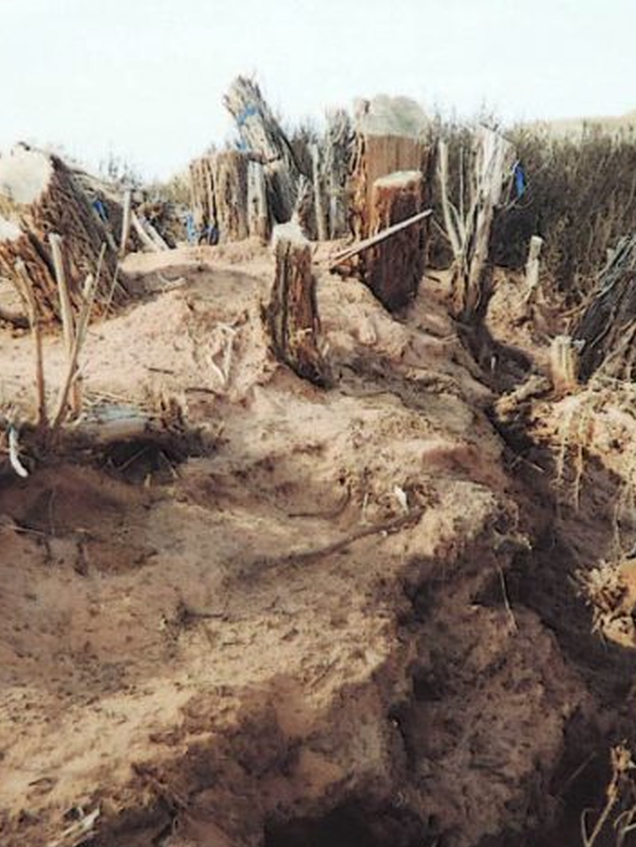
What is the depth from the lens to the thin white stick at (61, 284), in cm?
192.4
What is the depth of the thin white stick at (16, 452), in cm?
209.2
